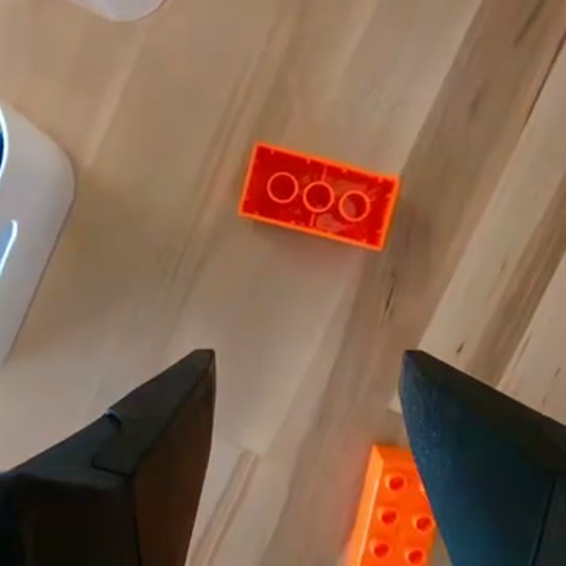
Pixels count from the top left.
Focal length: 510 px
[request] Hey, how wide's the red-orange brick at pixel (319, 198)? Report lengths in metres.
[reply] 0.032 metres
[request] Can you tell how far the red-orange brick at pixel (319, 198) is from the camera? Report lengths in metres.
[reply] 0.223 metres
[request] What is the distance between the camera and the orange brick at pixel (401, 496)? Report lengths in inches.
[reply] 9.0 inches
